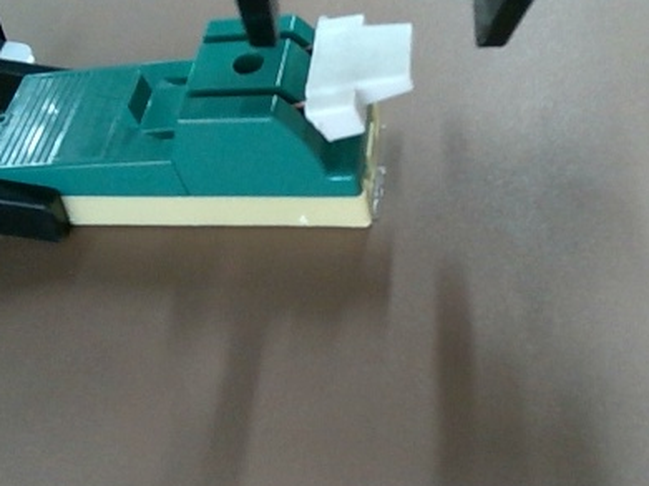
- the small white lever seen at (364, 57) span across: 0.027 m.
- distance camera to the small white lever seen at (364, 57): 0.167 m.
